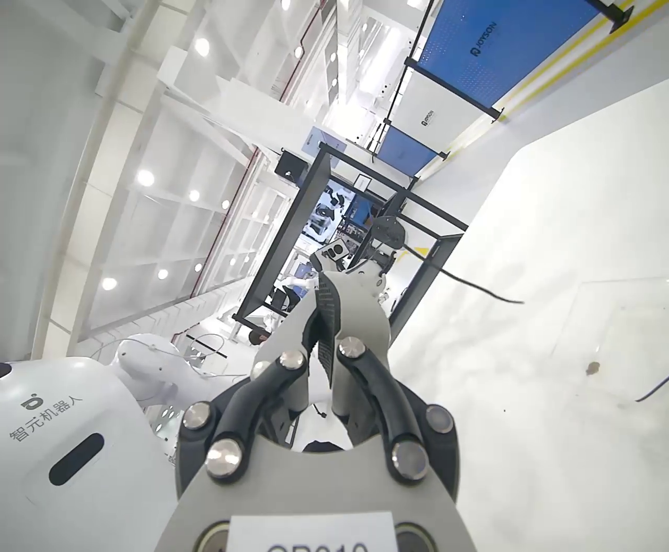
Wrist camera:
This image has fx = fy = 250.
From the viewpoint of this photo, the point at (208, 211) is 4579 mm away.
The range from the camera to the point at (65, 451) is 258 mm.
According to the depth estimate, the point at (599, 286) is 234 mm from the camera.
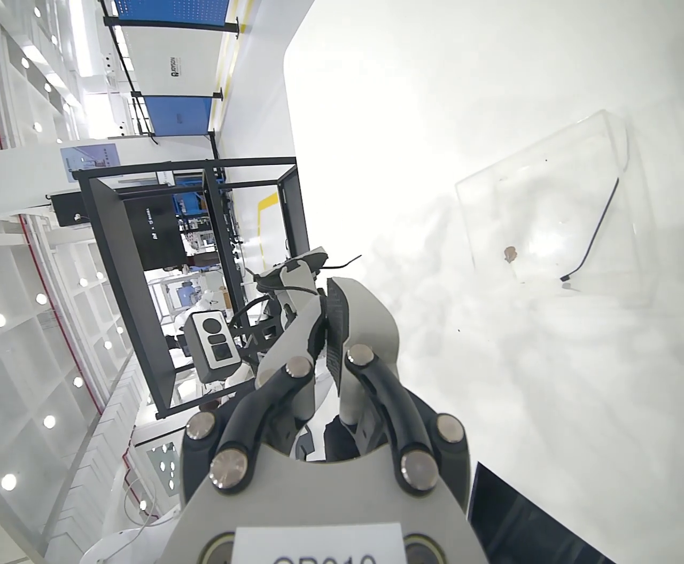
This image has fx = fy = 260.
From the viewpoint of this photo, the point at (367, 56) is 293 mm away.
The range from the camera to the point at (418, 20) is 222 mm.
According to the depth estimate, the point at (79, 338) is 3790 mm from the camera.
